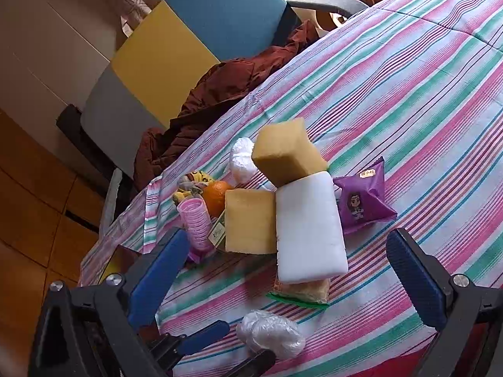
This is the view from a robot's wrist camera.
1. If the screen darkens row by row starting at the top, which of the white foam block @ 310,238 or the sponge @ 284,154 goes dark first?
the sponge
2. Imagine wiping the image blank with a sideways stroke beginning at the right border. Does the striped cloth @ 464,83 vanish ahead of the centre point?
yes
